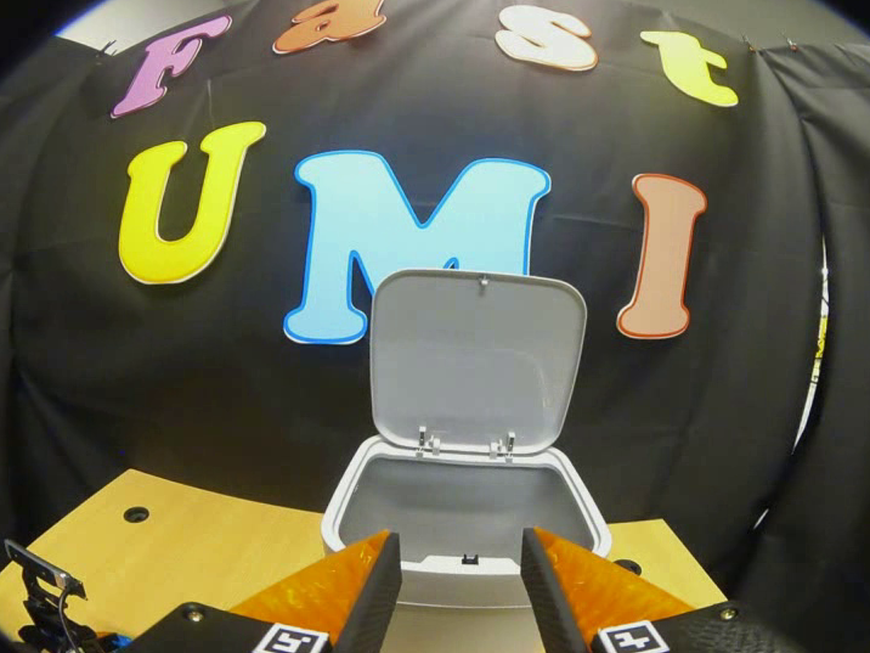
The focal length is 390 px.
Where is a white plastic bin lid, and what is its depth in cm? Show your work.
Pixel: (474, 332)
Edge pixels: (371, 353), (575, 370)
Span in pixels = √((575 − 371)² + (370 − 353)²) = 205 px
Physical span ≈ 18.7 cm
Depth = focal length × physical span ÷ span in pixels = 390 × 18.7 ÷ 205 = 35.6 cm
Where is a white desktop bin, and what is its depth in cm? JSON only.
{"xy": [458, 478], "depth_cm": 39.4}
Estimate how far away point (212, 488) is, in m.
0.601
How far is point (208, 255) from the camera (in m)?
0.464
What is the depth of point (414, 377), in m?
0.355
